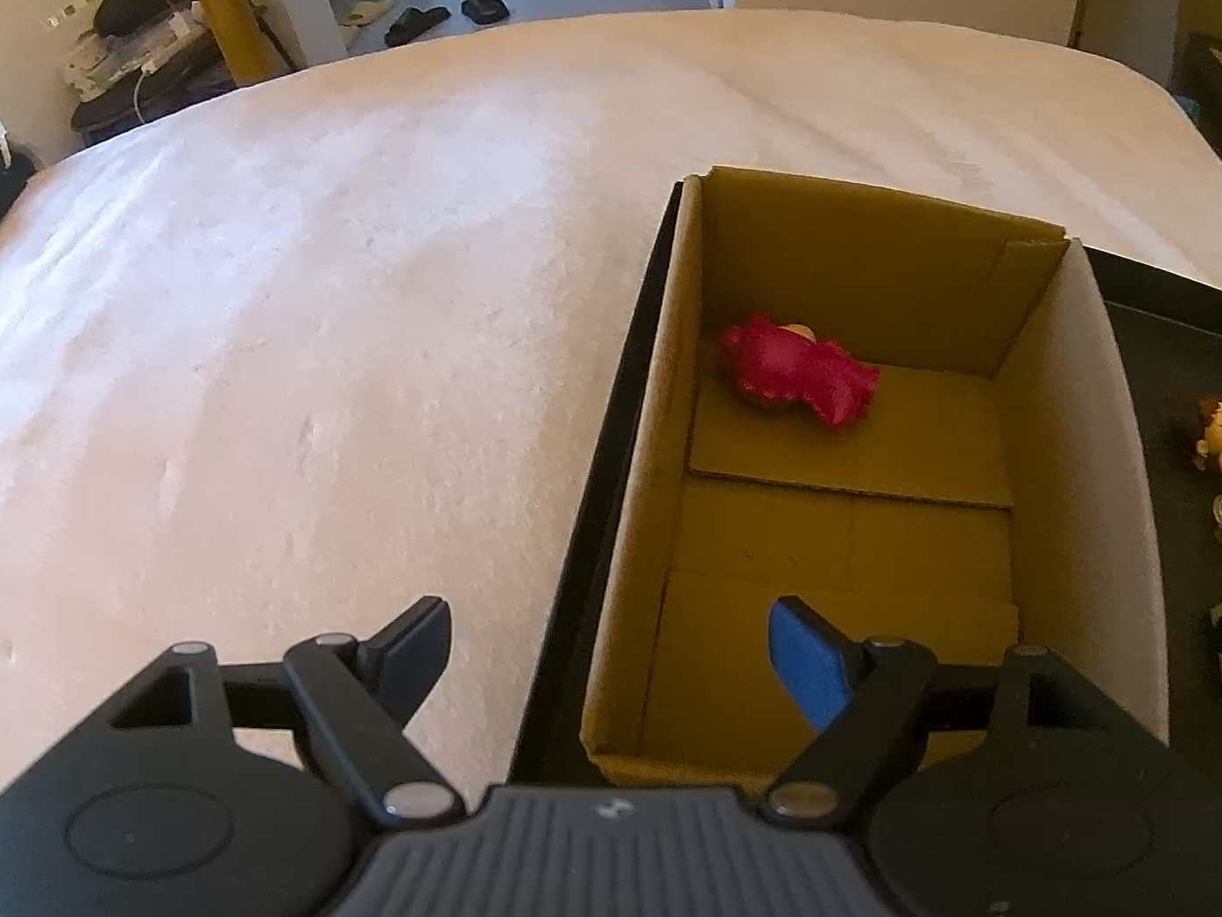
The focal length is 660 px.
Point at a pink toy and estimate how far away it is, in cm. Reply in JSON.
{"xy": [778, 367], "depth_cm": 25.3}
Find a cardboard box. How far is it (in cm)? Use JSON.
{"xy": [984, 514], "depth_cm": 24.5}
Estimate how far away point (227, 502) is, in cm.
30.2
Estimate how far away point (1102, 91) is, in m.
0.444
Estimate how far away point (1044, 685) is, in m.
0.078
